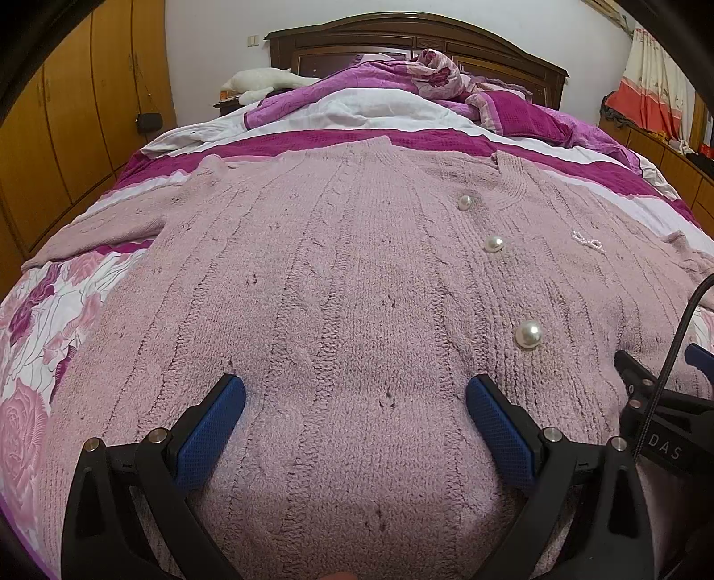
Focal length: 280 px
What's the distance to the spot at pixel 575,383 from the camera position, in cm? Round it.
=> 8 centimeters.
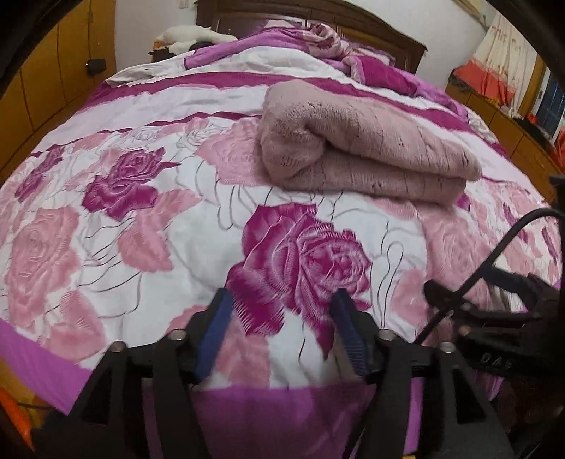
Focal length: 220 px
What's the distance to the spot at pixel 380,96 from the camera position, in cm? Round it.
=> 49 centimeters.
